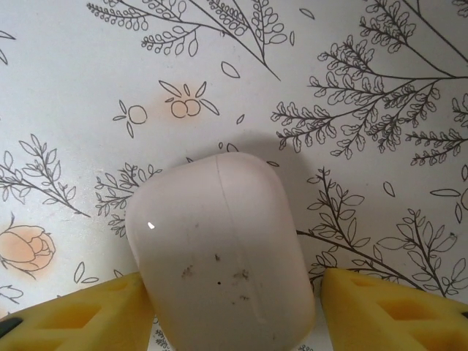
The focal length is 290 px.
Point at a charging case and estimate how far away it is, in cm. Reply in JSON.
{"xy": [219, 241], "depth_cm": 7.5}
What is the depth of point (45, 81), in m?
0.084
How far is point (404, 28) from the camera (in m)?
0.082
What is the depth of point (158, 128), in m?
0.086
